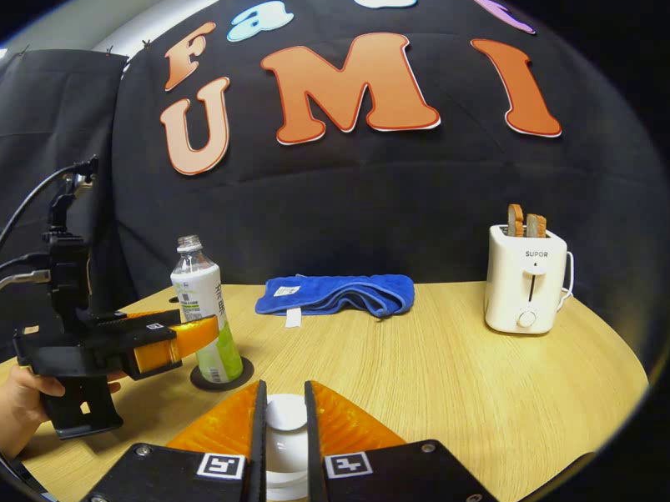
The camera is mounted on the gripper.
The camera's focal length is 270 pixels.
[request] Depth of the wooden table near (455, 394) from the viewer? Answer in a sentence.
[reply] Judging by eye, the wooden table near (455, 394) is 0.219m from the camera.
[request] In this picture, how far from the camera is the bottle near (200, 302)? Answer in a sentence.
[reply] From the viewpoint of this photo, the bottle near (200, 302) is 0.248m away.
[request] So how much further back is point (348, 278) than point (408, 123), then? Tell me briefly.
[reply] Along the depth axis, point (348, 278) lies beyond point (408, 123) by 0.112m.
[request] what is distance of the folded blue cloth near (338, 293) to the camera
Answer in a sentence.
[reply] The camera is separated from the folded blue cloth near (338, 293) by 0.462m.
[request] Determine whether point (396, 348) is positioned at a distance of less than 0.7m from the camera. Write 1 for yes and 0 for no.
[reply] 1
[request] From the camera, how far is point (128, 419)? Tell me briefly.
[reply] Point (128, 419) sits 0.171m from the camera.
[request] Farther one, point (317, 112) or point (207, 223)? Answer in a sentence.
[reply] Comparing point (207, 223) and point (317, 112), the more distant object is point (207, 223).
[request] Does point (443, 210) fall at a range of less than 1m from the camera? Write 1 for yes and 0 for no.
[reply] 1
